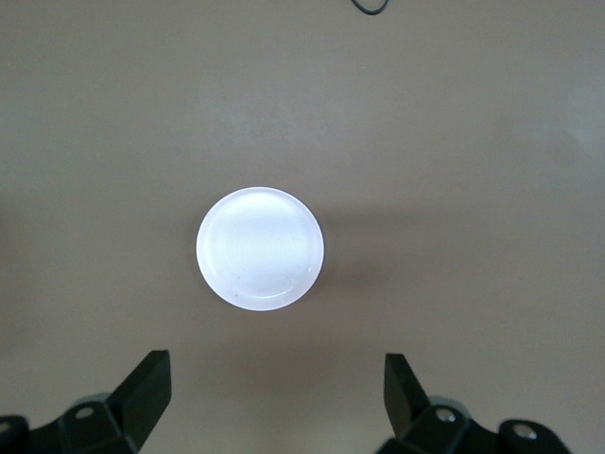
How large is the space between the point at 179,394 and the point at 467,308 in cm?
48.2

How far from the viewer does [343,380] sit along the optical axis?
0.592 m

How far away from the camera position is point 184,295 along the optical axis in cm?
56.0

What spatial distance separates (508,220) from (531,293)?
128 mm

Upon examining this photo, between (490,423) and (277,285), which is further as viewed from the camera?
(490,423)

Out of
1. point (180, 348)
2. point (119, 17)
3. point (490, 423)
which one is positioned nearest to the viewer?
point (119, 17)

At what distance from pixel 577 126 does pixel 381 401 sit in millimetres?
520

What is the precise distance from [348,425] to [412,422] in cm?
56.2

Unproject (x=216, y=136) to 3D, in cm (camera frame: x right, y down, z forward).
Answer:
(-12.6, -13.1, 52.2)

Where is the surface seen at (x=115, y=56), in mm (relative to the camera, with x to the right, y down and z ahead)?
(-261, -237, 499)

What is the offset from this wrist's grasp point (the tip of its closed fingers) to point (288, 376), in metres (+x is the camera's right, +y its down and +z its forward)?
(-0.015, 0.179, 0.424)

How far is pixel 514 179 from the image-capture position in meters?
0.547

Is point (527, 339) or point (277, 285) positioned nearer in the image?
point (277, 285)

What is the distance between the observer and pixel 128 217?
537 millimetres

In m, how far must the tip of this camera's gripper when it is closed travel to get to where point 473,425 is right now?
0.084

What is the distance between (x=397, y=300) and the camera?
1.878 feet

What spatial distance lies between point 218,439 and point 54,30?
65.7cm

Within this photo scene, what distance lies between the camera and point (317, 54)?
50.8cm

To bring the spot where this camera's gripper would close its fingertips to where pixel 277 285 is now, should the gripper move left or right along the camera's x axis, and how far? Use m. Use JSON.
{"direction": "left", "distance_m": 0.031}

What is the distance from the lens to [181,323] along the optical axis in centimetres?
56.7

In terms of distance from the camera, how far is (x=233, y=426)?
23.57 inches

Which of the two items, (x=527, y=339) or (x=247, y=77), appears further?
(x=527, y=339)

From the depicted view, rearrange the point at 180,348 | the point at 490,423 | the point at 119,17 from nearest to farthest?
the point at 119,17 → the point at 180,348 → the point at 490,423

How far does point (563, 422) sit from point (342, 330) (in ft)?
1.371

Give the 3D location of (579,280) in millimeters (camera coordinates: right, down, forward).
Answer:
(437, 83, 578)

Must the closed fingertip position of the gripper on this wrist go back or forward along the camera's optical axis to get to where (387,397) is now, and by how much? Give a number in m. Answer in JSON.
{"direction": "back", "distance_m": 0.021}

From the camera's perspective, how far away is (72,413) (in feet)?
0.343
